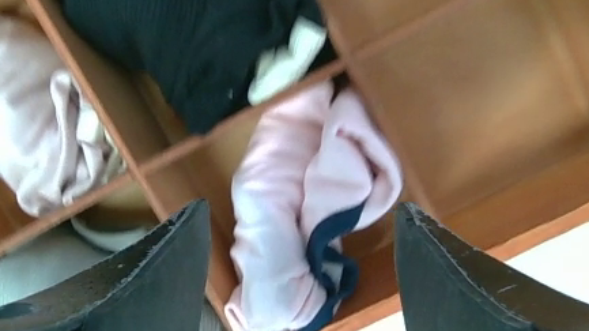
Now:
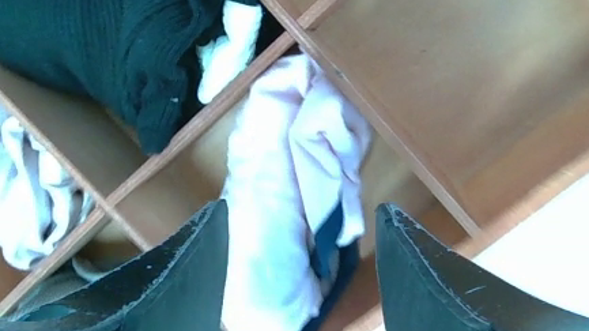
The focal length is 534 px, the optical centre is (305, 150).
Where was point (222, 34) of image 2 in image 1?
[284, 48]
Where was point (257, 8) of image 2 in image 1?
[323, 35]
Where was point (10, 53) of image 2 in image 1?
[83, 15]
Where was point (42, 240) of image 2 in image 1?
[61, 192]
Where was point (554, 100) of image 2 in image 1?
[530, 168]
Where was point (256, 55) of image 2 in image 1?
[307, 73]
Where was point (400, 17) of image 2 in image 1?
[422, 68]
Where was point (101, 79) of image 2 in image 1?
[164, 59]
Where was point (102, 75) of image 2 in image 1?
[167, 56]
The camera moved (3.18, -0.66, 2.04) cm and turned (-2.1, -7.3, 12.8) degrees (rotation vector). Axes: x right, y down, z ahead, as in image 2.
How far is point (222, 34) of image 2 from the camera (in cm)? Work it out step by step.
Match in image 1: (284, 48)
Lens distortion: small
Without the rotation = (284, 48) rotated by (2.1, 7.3, -12.8) degrees = (327, 27)
Parallax in x = 327 - 222 = 105 px
Pixels from centre = 327 - 305 = 22 px
Depth = (focal length * move right - pixels from centre * move ahead) / parallax = (534 * 3.18 - 22 * 2.04) / 105 = (1698.12 - 44.88) / 105 = 1653.24 / 105 = 15.7 cm
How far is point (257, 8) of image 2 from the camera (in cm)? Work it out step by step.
Match in image 1: (323, 35)
Lens distortion: small
Without the rotation = (323, 35) rotated by (2.1, 7.3, -12.8) degrees = (363, 4)
Parallax in x = 363 - 257 = 106 px
Pixels from centre = 363 - 305 = 58 px
Depth = (focal length * move right - pixels from centre * move ahead) / parallax = (534 * 3.18 - 58 * 2.04) / 106 = (1698.12 - 118.32) / 106 = 1579.8 / 106 = 14.9 cm
